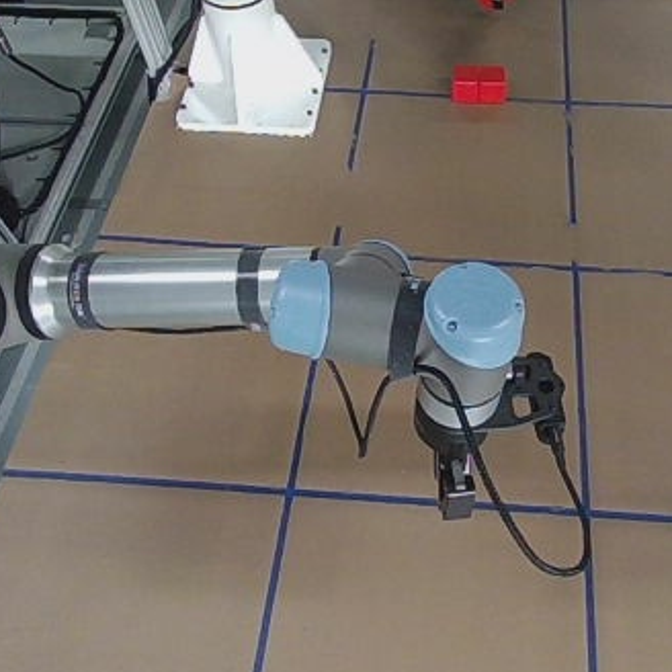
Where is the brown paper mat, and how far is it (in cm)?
(259, 572), 96.5 cm
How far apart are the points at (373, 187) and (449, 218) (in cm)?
15.1
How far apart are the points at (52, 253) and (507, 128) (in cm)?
90.1
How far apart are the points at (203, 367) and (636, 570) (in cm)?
66.9
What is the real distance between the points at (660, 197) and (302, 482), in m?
0.775
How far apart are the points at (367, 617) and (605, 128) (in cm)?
95.2
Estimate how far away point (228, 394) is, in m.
1.106
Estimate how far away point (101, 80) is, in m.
2.591
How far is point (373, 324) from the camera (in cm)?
57.0
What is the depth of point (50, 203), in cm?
225.4
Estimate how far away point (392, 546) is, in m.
0.981
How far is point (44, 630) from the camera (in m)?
0.928
